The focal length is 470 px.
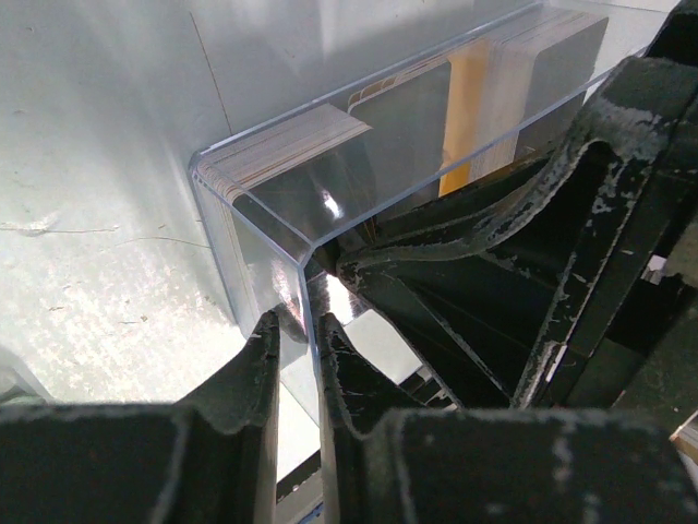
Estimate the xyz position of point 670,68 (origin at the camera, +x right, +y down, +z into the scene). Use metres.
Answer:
(0.050, -0.030, 0.077)

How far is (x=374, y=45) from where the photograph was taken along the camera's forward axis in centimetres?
17.3

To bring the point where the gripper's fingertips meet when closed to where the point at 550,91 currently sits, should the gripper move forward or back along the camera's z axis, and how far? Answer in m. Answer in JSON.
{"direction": "forward", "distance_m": 0.050}

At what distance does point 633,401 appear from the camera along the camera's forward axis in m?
0.094

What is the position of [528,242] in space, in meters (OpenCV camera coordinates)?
(0.038, -0.004, 0.103)

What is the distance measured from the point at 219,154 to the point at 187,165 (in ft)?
0.036

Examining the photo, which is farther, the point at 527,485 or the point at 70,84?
the point at 70,84

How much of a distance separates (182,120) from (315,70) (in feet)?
0.167

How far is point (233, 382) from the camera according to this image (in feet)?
0.285

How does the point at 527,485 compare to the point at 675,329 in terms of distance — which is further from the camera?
the point at 675,329

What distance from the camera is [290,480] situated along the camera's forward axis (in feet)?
1.052

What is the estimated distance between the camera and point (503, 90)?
0.672ft

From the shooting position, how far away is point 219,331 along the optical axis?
0.194 m

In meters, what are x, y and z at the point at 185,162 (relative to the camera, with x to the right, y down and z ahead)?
(-0.052, -0.031, 0.144)

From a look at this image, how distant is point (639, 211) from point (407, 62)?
135 millimetres

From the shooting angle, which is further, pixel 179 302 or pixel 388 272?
pixel 179 302

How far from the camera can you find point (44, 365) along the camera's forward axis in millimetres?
145

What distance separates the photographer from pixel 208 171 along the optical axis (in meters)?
0.139

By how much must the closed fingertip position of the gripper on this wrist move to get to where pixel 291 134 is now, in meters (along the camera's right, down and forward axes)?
(-0.004, -0.061, 0.003)

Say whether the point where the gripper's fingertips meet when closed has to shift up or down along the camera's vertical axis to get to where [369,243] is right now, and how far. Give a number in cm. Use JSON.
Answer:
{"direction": "up", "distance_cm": 2.5}

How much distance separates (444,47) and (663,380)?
15.5 cm

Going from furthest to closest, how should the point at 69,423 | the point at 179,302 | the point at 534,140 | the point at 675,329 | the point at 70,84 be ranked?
the point at 534,140
the point at 179,302
the point at 70,84
the point at 675,329
the point at 69,423

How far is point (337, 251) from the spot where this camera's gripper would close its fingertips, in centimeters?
2.8

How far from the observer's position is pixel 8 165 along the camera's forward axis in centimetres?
11.0

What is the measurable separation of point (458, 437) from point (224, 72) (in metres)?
0.133

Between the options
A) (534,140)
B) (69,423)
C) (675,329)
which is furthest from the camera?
(534,140)

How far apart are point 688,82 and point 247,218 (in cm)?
9.3
